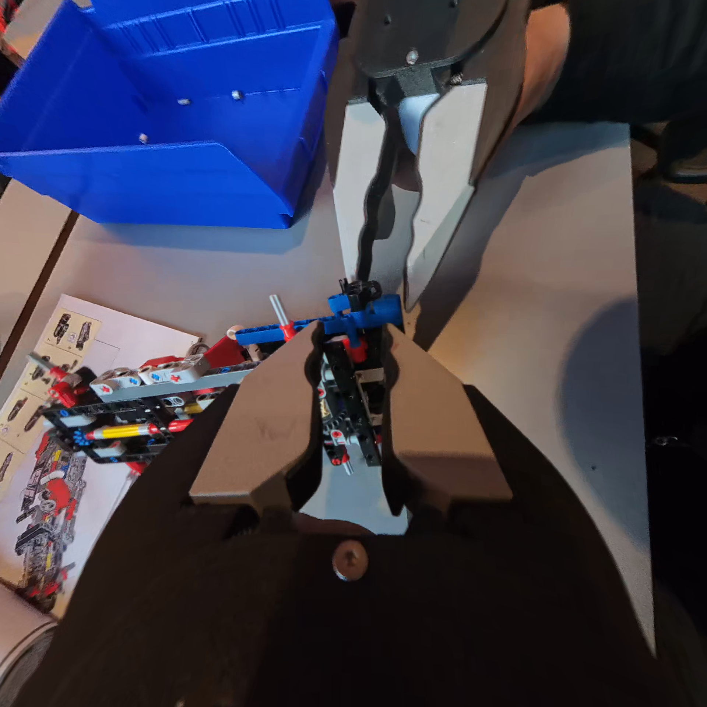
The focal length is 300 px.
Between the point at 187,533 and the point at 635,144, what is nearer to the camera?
the point at 187,533

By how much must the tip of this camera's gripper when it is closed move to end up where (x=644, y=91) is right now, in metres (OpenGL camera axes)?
(0.199, 0.164, -0.050)

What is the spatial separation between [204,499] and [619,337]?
0.25 m

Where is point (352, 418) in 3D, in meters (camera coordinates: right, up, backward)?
(0.000, -0.034, -0.156)

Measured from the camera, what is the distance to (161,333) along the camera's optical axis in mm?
287

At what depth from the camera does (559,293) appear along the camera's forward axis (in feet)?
0.70

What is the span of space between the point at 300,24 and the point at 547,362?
0.38 m

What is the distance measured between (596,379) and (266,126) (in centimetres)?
40.2

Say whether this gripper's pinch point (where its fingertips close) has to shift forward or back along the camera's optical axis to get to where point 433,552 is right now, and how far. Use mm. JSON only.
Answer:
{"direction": "back", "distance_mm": 101}

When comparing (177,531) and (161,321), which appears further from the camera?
(161,321)

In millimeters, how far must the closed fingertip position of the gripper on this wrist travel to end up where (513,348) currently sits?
129

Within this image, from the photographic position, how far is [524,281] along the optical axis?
223mm

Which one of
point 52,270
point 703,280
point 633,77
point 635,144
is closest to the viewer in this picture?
point 633,77

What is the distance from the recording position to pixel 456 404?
3.40 inches

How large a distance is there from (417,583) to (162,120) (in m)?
0.54

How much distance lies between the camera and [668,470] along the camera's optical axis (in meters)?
0.23

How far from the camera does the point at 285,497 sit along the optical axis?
2.69 inches

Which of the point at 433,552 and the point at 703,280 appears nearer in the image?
the point at 433,552

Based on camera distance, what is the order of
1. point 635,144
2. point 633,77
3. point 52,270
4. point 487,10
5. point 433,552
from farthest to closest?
point 52,270
point 635,144
point 633,77
point 487,10
point 433,552

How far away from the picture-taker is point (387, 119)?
0.535 feet

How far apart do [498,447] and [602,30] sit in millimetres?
262

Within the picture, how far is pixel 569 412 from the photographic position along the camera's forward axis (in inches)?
7.57

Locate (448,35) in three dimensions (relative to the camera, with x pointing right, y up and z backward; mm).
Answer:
(41, 138, -129)

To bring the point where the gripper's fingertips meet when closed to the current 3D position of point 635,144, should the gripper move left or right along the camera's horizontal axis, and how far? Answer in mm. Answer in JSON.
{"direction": "right", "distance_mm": 293}

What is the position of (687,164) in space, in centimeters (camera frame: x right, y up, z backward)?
(28.3, 16.0, -25.1)

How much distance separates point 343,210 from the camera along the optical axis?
6.38 inches

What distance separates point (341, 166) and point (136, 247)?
0.963 feet
